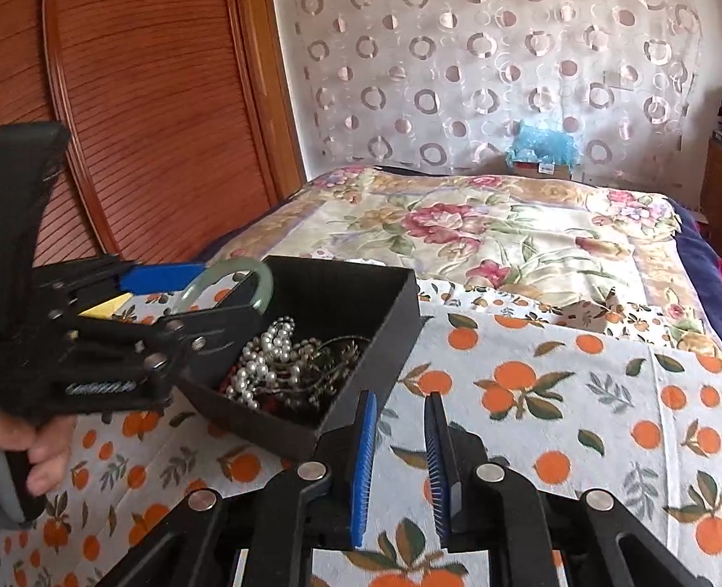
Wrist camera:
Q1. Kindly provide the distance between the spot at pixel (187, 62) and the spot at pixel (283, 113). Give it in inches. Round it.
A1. 49

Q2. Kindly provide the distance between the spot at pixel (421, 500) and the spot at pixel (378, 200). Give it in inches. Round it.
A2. 46

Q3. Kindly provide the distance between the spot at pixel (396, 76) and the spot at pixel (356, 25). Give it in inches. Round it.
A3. 16

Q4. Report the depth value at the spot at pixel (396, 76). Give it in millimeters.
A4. 1747

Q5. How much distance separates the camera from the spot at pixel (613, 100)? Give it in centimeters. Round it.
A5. 128

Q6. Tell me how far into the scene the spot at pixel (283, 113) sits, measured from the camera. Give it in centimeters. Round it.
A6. 205

